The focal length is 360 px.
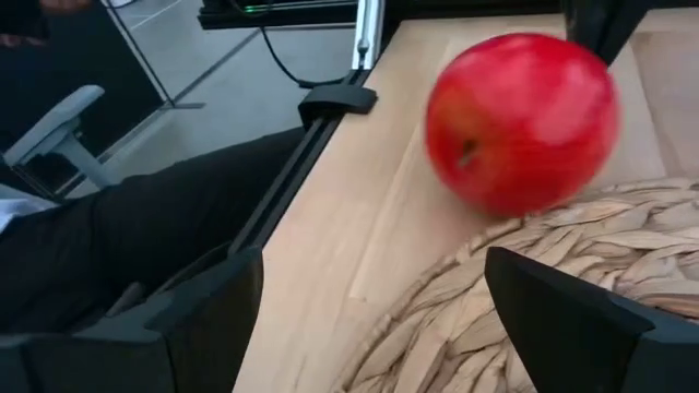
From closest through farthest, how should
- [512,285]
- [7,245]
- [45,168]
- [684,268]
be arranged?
1. [512,285]
2. [684,268]
3. [7,245]
4. [45,168]

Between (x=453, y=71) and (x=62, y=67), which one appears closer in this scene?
(x=453, y=71)

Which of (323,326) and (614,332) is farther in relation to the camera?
(323,326)

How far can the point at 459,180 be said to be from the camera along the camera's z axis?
0.530ft

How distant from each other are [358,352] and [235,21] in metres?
0.45

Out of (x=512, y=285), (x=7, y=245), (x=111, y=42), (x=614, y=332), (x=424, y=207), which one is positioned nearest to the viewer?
(x=614, y=332)

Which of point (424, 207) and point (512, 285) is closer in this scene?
point (512, 285)

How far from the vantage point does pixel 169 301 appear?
6.7cm

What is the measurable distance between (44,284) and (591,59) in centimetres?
55.0

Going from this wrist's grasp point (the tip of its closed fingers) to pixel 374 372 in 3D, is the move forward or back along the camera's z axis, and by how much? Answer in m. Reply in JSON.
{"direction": "forward", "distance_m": 0.020}

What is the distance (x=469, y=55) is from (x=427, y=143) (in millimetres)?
43

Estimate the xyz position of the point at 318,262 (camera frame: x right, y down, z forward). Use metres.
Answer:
(-0.015, 0.034, 0.182)

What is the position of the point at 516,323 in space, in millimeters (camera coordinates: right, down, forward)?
(44, 33, 92)

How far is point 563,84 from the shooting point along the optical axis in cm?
13.1

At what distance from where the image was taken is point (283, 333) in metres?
0.16

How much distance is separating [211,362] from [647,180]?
0.678ft

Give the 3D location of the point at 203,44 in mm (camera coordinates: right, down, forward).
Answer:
(-1119, -1187, 2707)

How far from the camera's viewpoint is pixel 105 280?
1.509ft

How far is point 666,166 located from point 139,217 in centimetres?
55.0

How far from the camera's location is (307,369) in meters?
0.14

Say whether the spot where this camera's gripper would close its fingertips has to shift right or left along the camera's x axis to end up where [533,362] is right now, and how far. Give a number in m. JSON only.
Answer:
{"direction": "right", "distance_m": 0.035}

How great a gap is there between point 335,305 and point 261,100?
192.9 centimetres

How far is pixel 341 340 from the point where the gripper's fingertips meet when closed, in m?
0.06

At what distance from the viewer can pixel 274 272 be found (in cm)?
18.3

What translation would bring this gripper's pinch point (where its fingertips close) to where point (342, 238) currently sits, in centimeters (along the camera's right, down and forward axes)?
(-1.4, 0.4, 8.1)

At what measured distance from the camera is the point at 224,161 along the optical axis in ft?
1.75

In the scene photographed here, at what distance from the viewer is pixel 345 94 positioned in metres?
0.28
